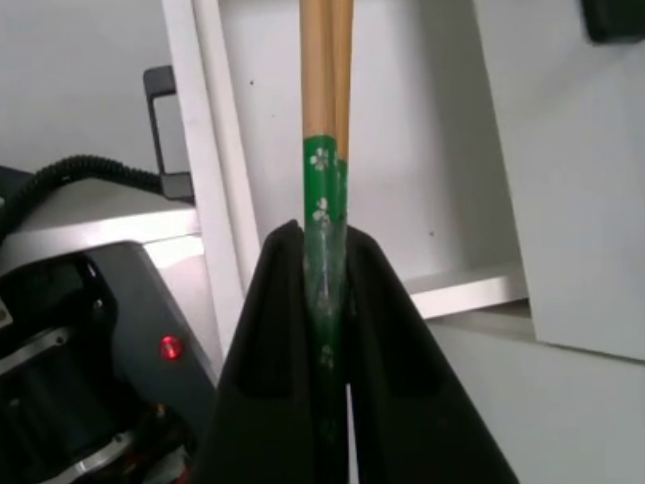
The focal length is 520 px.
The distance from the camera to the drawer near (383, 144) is 19.8 in.
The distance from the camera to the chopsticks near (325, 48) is 4.2 in.
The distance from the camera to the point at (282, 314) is 4.0 in.
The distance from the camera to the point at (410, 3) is 20.1 in.
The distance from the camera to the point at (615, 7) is 8.8 in.
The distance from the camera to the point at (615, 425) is 10.7 in.
